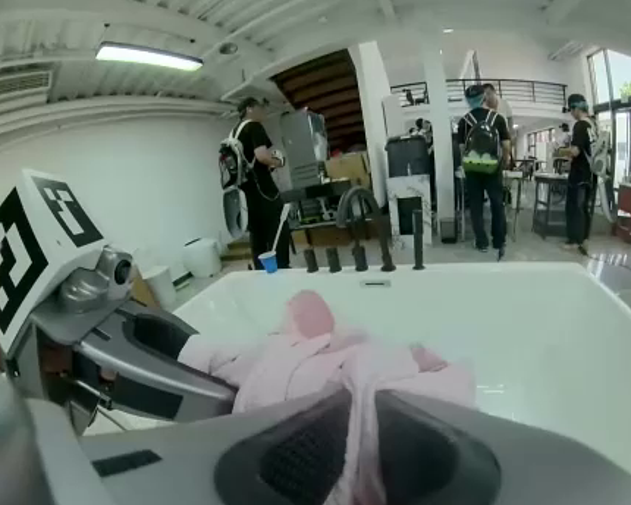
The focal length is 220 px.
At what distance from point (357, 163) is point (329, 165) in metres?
0.375

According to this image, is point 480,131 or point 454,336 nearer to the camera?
point 454,336

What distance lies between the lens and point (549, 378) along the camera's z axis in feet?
1.202

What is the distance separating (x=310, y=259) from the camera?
842 mm

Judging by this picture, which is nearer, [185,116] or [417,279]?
[417,279]

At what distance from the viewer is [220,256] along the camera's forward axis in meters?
3.601

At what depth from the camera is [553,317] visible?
1.397 feet

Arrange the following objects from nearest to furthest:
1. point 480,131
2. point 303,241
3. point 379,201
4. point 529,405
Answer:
point 529,405
point 480,131
point 379,201
point 303,241

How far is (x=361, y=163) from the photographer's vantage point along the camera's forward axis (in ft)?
8.904

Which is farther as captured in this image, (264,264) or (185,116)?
(185,116)

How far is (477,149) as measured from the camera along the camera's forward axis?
4.895 ft

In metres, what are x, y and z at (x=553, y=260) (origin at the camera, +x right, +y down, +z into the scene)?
(2.170, -0.005, 1.327)

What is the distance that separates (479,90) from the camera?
55.81 inches

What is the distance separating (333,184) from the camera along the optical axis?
2.504 metres

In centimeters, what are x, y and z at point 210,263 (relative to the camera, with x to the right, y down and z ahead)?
(-153.7, 13.4, 322.6)

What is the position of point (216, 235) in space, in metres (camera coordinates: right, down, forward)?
(-1.735, -0.314, 3.902)

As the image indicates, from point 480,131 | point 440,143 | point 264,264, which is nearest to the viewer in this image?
point 264,264

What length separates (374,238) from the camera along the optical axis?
2.887 m

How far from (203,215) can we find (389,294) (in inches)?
148.50

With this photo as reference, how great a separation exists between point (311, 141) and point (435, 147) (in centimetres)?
168.8

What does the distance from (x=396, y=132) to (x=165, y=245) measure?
414.8 centimetres

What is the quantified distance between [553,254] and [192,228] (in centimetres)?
477.4

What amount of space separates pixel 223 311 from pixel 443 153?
8.632ft
